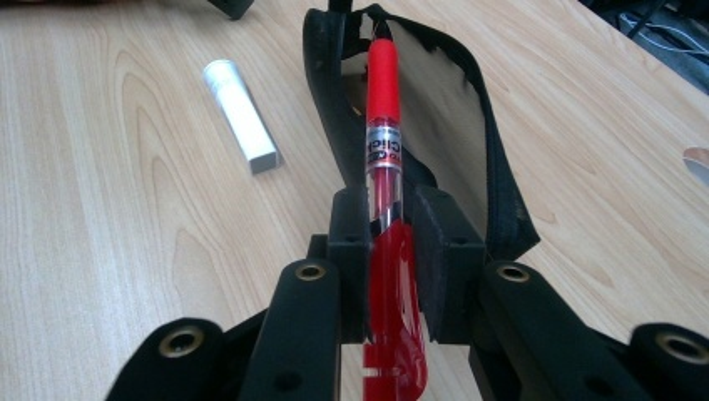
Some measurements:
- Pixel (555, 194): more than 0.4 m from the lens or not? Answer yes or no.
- No
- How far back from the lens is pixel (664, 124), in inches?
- 12.6 in
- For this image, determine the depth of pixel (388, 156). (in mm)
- 122 mm
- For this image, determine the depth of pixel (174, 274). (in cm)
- 20.1 cm
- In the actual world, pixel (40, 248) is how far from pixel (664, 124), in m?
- 0.474 m
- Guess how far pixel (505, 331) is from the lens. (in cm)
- 6.1 cm
